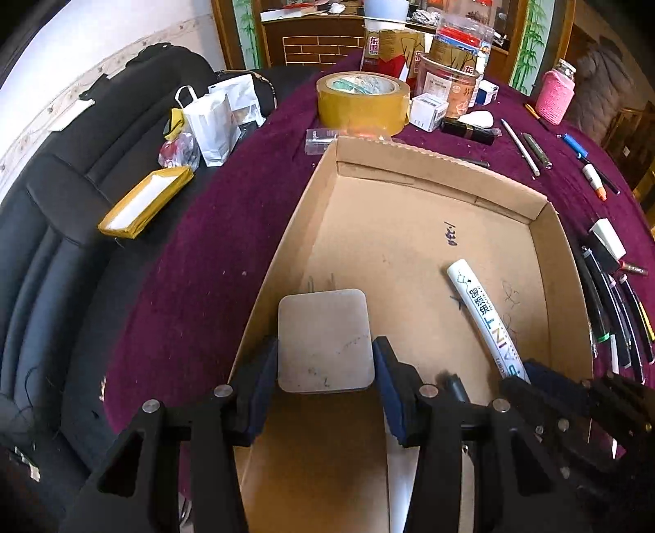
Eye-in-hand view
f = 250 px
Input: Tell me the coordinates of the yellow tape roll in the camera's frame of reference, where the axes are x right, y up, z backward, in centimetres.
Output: (5.4, 16.8, -21.8)
